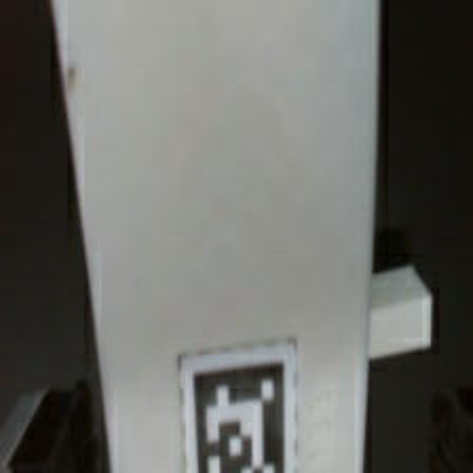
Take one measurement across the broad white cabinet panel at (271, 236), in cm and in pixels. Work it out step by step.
Actual size ≈ 5.8 cm
Opposite edges: (85, 236), (372, 236)
Apparent size = 372 - 85 = 287 px
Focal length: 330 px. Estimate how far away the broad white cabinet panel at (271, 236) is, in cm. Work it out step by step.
Distance = focal length * actual size / apparent size = 330 * 5.8 / 287 = 6.7 cm
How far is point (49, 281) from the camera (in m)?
0.253
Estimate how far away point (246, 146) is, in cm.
6.4
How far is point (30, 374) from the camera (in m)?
0.268
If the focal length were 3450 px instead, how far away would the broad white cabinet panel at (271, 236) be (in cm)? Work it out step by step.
Distance = focal length * actual size / apparent size = 3450 * 5.8 / 287 = 69.7 cm
